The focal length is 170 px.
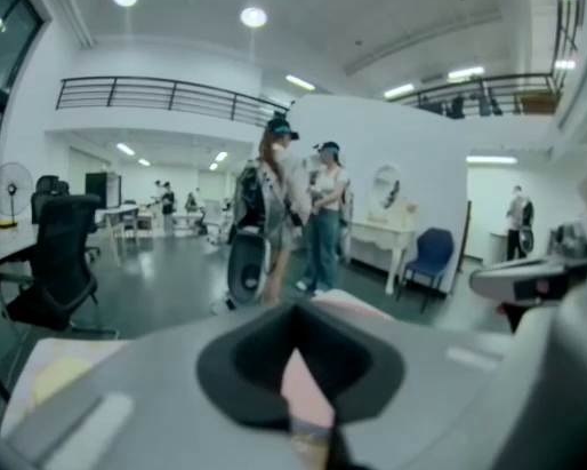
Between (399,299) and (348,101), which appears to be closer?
(399,299)

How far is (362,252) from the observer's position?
2630 millimetres

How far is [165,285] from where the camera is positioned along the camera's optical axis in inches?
64.51

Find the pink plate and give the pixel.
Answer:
[306,389]

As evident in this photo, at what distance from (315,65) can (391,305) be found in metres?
6.663

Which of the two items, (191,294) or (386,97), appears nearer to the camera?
(191,294)

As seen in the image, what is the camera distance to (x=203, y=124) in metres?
3.141

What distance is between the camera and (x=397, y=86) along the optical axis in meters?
4.605

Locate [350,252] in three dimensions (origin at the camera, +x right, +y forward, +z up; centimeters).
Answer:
(94.6, 282.5, -29.7)

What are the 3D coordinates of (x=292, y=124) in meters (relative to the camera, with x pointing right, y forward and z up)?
(-0.013, 3.959, 2.893)

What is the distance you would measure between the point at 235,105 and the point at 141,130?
2.309 meters

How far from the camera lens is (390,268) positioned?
7.439 feet

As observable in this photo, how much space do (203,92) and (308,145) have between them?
9.455 feet

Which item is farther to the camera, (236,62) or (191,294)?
(236,62)

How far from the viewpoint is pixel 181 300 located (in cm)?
147.0

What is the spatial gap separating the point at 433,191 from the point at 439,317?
55.44 inches

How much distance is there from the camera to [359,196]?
2.571m

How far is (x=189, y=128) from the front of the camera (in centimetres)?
301.3
